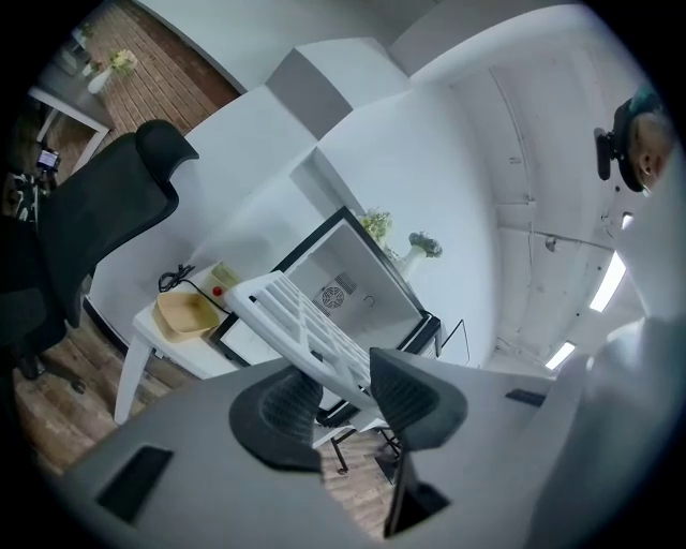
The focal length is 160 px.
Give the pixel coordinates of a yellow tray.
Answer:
(189, 314)

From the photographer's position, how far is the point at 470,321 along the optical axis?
5.058ft

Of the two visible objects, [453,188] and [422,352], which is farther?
[453,188]

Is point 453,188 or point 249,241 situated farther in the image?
point 453,188

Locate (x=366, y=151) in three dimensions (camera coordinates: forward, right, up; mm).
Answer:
(676, 110, 588)

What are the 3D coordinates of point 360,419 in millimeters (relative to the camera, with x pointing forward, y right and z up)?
(385, 52, -445)

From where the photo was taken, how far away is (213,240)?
64.8cm

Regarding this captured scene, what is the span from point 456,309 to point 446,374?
1.68m

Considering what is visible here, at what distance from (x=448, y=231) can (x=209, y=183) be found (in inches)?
55.04

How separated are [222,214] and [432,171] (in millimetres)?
1161

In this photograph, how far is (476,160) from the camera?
3.273 ft

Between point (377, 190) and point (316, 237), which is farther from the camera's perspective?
point (377, 190)

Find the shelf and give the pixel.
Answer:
(304, 328)

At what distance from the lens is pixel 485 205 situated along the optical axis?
118.5cm

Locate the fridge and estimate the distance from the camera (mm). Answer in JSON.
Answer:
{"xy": [344, 284], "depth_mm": 584}

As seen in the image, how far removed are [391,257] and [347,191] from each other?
458 millimetres

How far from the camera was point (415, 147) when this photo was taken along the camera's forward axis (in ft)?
2.50

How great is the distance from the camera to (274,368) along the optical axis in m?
0.08

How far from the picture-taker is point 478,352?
1.93 meters

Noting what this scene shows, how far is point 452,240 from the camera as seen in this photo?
108.8 cm
